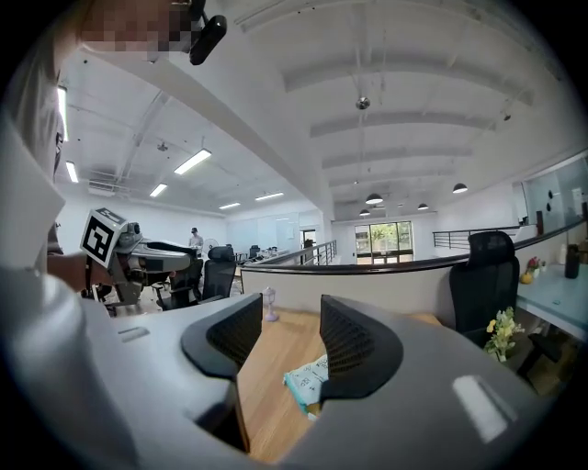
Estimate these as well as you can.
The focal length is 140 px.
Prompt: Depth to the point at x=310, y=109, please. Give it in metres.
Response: Approximately 2.324 m.

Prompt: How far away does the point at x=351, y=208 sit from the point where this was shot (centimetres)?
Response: Looks like 692.4 cm.

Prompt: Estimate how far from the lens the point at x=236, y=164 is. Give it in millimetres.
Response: Approximately 4157 mm.

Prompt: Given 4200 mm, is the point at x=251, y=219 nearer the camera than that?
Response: No.

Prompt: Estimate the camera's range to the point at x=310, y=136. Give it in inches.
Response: That's 120.2 in.

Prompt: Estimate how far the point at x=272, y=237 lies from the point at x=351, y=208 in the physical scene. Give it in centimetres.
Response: 429.7 cm

